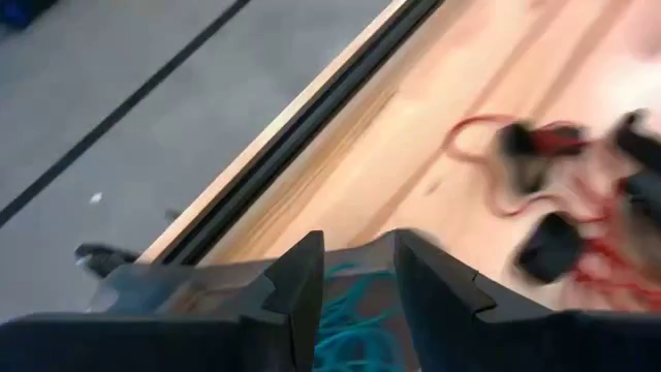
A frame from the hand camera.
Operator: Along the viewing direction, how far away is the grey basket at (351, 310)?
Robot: 23.3 cm.
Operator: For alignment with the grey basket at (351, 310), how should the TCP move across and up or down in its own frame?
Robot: Right 0.3 cm, down 10.4 cm.
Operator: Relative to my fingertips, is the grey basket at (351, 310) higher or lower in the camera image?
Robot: Lower.
